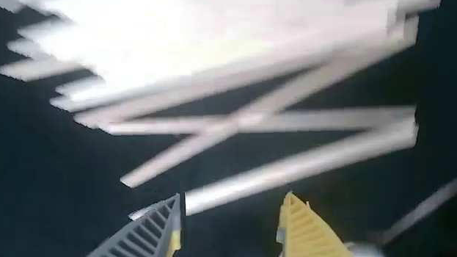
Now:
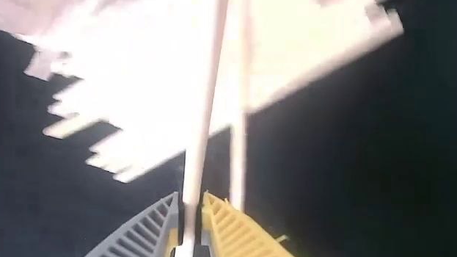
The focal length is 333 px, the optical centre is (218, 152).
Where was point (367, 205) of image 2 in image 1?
[334, 174]
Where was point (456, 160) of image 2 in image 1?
[414, 144]
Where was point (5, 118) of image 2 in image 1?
out of view
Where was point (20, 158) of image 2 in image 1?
out of view
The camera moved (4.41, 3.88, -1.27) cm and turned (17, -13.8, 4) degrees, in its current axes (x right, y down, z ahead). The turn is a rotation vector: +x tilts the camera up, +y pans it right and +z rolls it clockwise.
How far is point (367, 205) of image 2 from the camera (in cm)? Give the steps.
Match in image 1: (334, 174)
Lens distortion: small
With the camera's turn undone = (334, 174) rotated by (-17, 13.8, -4) degrees = (453, 276)
Disparity in x = 453 − 367 = 86 px
Pixels from centre = 453 − 218 = 235 px
Depth = (focal length × move right − pixels from centre × move ahead) ÷ disparity = (333 × 4.41 − 235 × (-1.27)) ÷ 86 = (1468.53 − (-298.45)) ÷ 86 = 1766.98 ÷ 86 = 20.5 cm
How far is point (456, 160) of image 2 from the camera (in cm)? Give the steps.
Match in image 1: (414, 144)
Lens distortion: small
With the camera's turn undone = (414, 144) rotated by (-17, 13.8, -4) degrees = (556, 234)
Disparity in x = 556 − 456 = 100 px
Pixels from centre = 556 − 218 = 338 px
Depth = (focal length × move right − pixels from centre × move ahead) ÷ disparity = (333 × 4.41 − 338 × (-1.27)) ÷ 100 = (1468.53 − (-429.26)) ÷ 100 = 1897.79 ÷ 100 = 19.0 cm
